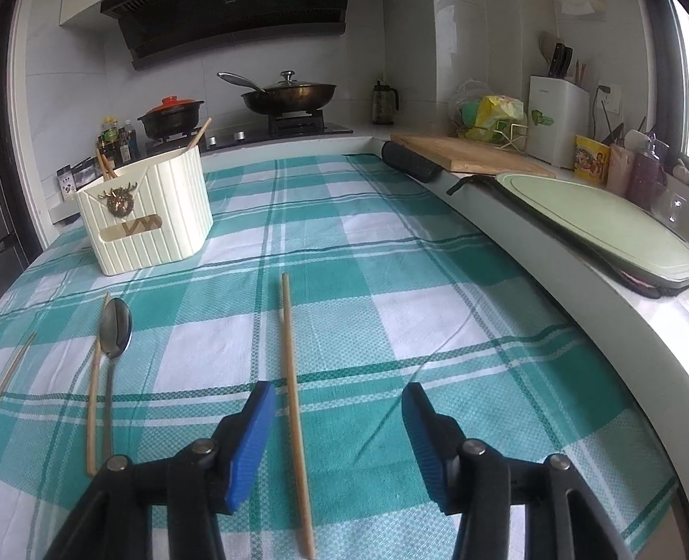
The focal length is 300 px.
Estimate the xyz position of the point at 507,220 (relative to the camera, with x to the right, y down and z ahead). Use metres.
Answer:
(0.173, -0.067, 0.286)

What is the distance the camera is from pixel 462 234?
1.191 ft

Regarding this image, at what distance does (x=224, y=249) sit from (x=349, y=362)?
0.232m

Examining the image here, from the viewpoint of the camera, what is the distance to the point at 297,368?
19.6cm

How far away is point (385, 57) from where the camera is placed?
3.467 ft

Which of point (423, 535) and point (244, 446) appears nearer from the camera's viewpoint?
point (244, 446)

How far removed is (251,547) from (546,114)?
0.945 meters

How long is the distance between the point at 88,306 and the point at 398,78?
48.27 inches

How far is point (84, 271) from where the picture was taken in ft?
1.113

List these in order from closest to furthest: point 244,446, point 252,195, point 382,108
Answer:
point 244,446, point 252,195, point 382,108

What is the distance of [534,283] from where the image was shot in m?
0.266

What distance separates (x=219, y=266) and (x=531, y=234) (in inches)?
12.81

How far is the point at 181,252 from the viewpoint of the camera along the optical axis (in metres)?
0.331

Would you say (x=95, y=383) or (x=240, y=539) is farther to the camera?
(x=95, y=383)

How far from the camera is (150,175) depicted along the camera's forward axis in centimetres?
27.0

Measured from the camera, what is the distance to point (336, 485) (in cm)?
12.8

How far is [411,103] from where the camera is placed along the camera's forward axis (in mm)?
950

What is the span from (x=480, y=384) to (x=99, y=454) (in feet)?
0.862

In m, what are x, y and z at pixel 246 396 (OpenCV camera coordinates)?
(-0.063, 0.074, 0.178)

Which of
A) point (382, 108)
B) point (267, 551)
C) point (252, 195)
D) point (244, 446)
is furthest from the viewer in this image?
point (382, 108)

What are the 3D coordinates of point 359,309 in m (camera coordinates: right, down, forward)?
(0.013, 0.024, 0.247)

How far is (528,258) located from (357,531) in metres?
0.275

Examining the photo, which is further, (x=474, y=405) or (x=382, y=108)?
(x=382, y=108)
